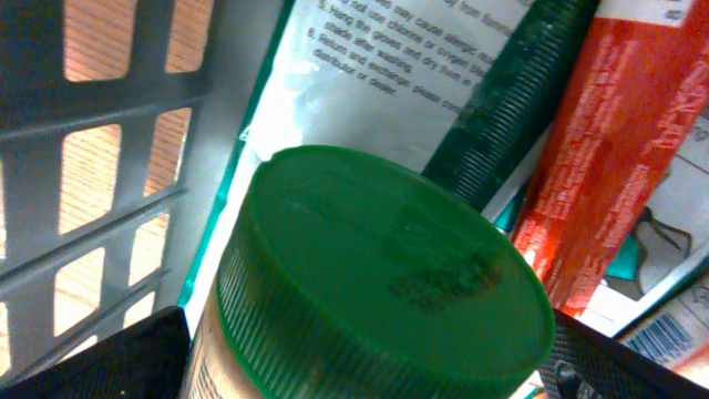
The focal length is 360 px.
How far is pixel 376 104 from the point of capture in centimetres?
9.6

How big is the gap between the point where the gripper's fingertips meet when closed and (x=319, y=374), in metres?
0.041

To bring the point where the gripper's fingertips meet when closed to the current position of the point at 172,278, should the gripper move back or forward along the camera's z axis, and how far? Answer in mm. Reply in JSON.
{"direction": "forward", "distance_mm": 37}

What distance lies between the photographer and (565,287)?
0.320 ft

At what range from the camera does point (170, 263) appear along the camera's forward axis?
0.126 meters

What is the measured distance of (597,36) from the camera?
7.2 cm

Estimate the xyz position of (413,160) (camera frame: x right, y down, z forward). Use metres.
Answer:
(0.016, -0.011, 0.100)

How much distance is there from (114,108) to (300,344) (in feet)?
0.199

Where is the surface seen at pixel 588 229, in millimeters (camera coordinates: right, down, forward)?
(58, 7, 89)

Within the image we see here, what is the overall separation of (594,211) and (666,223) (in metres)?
0.024

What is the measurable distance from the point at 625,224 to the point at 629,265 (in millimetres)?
18

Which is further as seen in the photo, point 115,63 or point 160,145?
point 160,145

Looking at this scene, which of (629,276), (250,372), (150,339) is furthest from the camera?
(629,276)

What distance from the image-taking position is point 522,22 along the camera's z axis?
81 mm

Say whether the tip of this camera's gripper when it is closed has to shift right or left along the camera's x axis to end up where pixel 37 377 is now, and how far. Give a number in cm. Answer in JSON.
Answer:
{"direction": "left", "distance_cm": 5.2}

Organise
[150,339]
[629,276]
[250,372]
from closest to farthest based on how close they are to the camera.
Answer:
[250,372], [150,339], [629,276]

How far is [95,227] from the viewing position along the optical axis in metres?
0.085

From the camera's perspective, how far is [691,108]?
0.076 m

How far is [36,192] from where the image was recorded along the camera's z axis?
0.216 ft

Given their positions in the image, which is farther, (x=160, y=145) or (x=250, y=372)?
(x=160, y=145)

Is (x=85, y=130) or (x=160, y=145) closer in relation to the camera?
(x=85, y=130)

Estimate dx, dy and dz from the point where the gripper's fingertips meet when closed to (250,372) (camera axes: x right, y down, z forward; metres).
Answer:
(-0.016, -0.005, -0.037)

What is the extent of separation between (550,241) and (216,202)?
0.101m

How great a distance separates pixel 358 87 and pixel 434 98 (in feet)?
0.066

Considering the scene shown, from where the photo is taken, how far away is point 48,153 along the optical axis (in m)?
0.064

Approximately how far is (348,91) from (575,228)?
67 mm

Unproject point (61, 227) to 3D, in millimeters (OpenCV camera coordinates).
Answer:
(-63, 6, 76)
